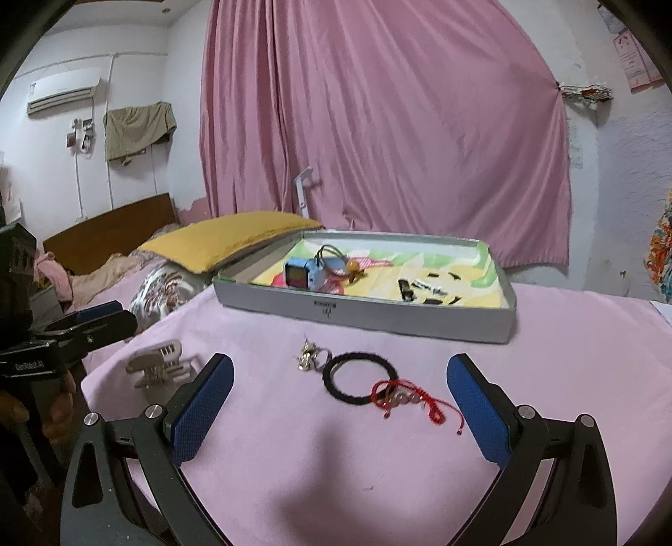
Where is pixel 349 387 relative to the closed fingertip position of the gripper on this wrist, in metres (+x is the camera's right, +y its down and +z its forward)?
(0.008, 0.043, 0.057)

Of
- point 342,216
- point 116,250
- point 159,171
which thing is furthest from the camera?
point 159,171

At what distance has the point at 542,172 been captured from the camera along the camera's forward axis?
88.7 centimetres

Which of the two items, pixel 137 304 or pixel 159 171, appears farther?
pixel 159 171

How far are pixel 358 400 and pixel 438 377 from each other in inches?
2.63

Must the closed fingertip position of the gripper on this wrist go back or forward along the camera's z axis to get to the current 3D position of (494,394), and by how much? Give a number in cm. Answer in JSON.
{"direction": "back", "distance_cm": 5.7}

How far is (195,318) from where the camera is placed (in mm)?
295

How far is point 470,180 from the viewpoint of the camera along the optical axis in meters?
1.099

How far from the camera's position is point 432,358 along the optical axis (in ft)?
0.673

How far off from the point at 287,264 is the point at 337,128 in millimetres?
1285

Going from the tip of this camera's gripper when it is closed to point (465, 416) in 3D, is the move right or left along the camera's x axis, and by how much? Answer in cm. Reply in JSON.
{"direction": "right", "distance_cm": 5.0}

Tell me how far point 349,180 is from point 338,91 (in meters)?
0.552

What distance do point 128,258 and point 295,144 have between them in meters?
1.657

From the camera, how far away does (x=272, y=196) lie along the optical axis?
65.08 inches

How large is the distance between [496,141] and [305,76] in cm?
115.5

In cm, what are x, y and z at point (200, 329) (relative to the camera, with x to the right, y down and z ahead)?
(-16.2, 5.4, 27.3)

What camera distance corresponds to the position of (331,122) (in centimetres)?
127.8

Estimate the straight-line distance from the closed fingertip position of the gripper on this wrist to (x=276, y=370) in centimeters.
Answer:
10.4

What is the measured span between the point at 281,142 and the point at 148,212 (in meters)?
1.642

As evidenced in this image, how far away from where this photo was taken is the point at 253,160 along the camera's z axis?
1576mm

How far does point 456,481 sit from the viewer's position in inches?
4.11

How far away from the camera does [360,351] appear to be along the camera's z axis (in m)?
0.224

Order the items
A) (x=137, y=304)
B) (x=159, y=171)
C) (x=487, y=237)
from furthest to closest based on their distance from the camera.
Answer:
(x=159, y=171)
(x=487, y=237)
(x=137, y=304)

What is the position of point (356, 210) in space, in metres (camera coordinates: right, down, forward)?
(0.109, -0.430, 1.474)

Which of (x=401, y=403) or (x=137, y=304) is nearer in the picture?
(x=401, y=403)

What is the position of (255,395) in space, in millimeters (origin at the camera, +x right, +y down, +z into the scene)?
(-65, 88, 183)

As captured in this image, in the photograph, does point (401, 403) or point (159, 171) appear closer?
point (401, 403)
